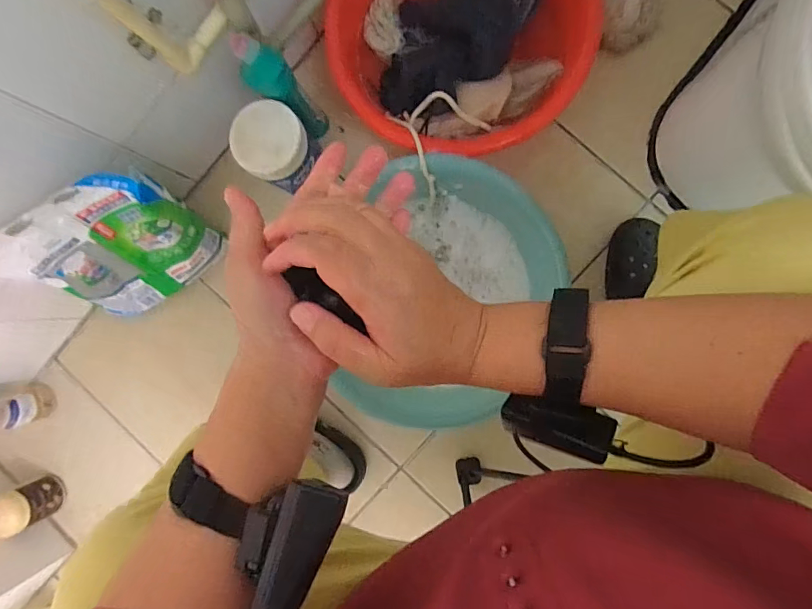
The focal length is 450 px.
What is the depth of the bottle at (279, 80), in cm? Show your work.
Edge pixels: (231, 35), (328, 131)
Actual size: about 19.4 cm
Size in the image = sqrt((328 - 231)^2 + (131 - 35)^2) = 136 px
Depth = focal length * actual size / size in the image = 450 * 19.4 / 136 = 64.2 cm
